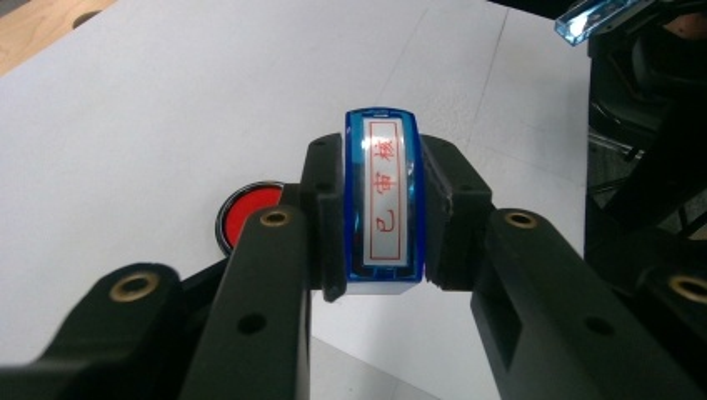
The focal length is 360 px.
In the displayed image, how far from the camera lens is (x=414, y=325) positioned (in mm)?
234

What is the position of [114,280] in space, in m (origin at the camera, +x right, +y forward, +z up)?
(-0.041, 0.062, -0.014)

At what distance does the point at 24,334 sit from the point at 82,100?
0.192 m

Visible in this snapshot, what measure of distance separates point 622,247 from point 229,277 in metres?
0.350

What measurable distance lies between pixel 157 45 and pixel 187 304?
0.362 metres

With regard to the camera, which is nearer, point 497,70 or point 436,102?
point 436,102

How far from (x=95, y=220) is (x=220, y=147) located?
3.98 inches

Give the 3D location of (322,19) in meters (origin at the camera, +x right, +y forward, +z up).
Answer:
(-0.034, 0.398, 0.200)

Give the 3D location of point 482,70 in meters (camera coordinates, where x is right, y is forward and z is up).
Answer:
(0.136, 0.381, 0.137)

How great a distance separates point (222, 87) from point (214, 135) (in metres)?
0.058

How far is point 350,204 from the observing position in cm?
10.2

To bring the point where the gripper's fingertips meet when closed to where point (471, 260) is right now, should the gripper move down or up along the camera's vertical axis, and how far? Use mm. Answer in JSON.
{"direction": "down", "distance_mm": 20}

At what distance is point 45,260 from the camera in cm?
23.0

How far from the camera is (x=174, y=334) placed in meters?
0.061

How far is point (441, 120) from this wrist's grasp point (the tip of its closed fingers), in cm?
25.0

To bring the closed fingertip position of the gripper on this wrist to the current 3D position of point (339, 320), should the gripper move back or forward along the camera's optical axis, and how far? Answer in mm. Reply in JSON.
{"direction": "forward", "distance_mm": 123}

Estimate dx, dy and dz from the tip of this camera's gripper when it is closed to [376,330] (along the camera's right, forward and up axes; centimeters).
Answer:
(1.0, 12.2, -8.8)

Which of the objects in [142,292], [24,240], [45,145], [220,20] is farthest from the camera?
[220,20]

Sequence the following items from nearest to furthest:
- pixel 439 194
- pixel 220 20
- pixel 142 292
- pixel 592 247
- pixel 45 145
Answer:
1. pixel 142 292
2. pixel 439 194
3. pixel 45 145
4. pixel 592 247
5. pixel 220 20

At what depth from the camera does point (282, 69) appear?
0.349m

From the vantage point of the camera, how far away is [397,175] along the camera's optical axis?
0.102 meters

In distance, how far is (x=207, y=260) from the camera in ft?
0.795

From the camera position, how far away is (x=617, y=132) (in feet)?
2.393

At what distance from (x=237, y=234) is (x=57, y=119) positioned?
0.626 ft

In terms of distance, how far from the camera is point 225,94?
0.324m

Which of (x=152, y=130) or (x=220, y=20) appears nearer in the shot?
(x=152, y=130)

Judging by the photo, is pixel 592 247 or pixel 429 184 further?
pixel 592 247
